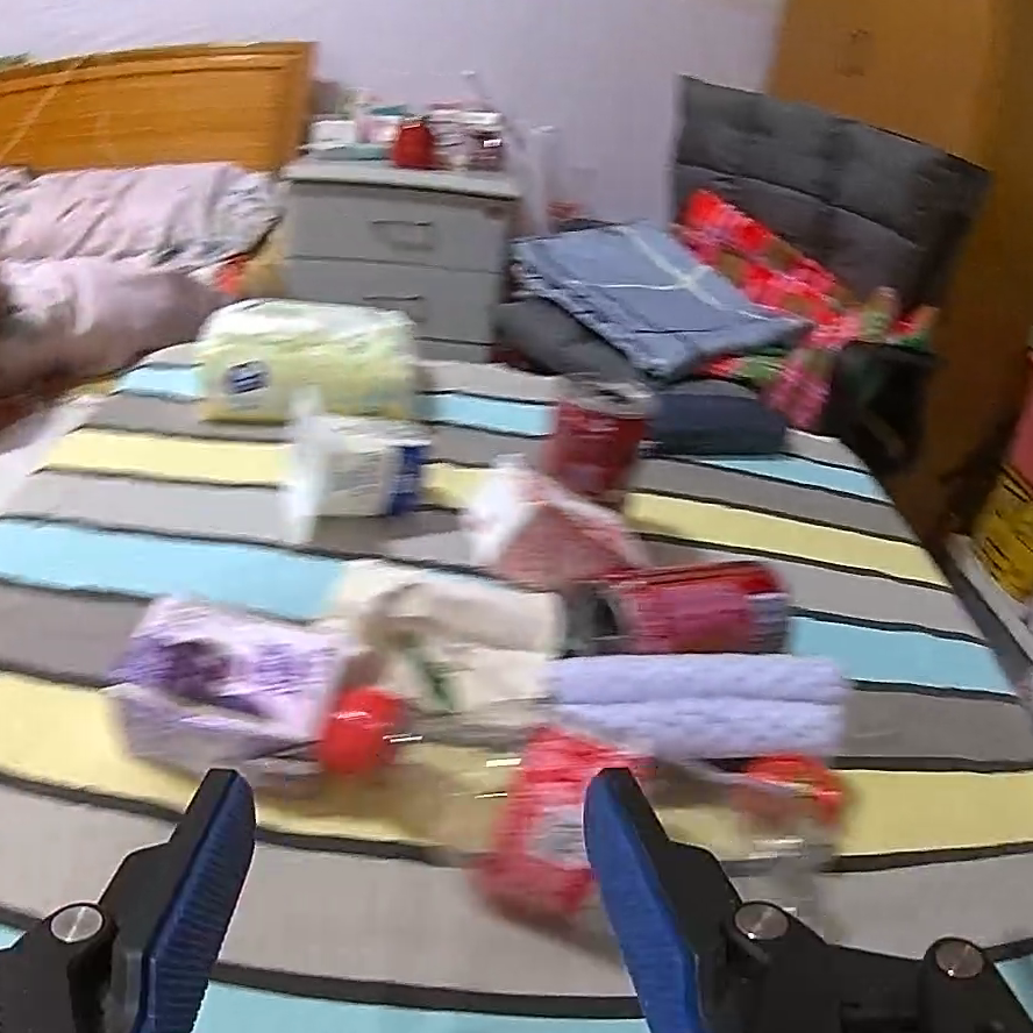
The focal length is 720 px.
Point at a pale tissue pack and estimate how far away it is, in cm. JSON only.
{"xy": [261, 350], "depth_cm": 40.2}
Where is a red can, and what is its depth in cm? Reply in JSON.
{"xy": [591, 450], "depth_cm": 31.8}
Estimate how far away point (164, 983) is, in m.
0.070
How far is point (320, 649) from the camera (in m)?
0.237
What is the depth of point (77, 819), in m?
0.209
